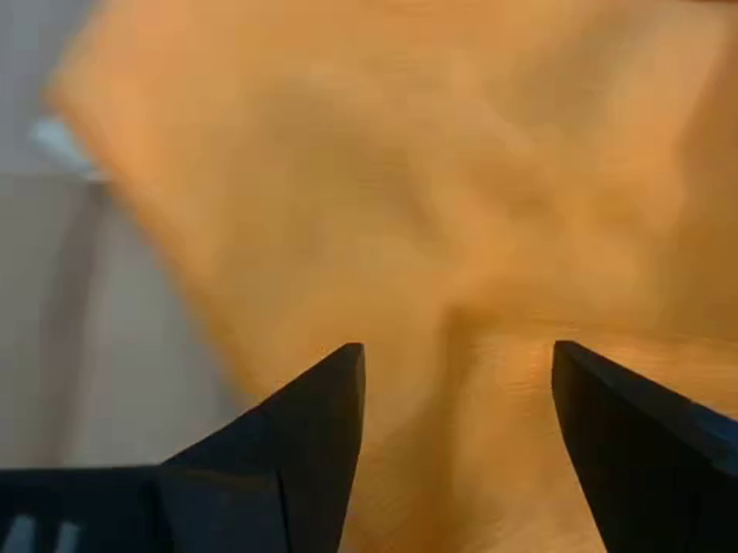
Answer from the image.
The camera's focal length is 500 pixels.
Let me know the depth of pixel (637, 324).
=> 13.7 cm
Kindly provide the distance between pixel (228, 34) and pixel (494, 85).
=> 8.4 cm
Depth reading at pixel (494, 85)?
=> 15.0 cm
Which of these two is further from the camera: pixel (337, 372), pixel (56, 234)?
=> Pixel (56, 234)
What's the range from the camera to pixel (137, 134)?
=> 15.1 cm
